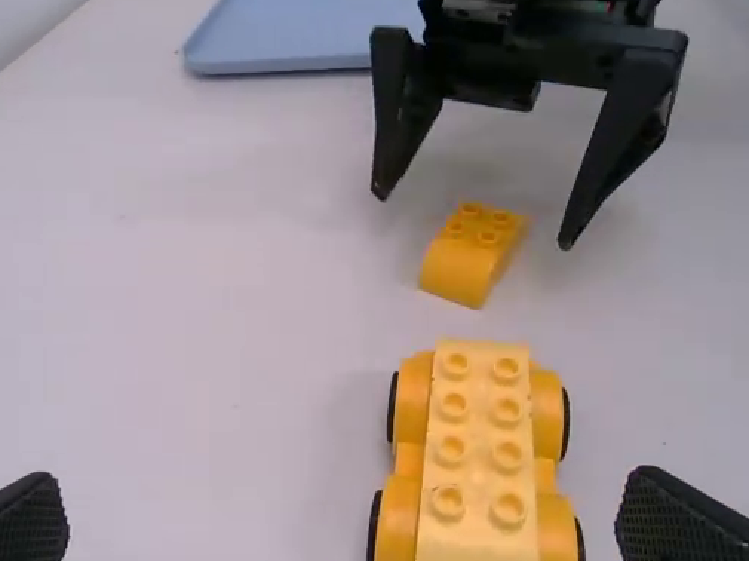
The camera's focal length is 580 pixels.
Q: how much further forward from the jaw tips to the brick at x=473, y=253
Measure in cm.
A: 17.5 cm.
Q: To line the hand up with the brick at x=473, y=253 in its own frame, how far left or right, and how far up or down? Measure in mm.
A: Right by 60 mm / down by 28 mm.
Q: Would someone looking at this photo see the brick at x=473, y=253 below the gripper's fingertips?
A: No.
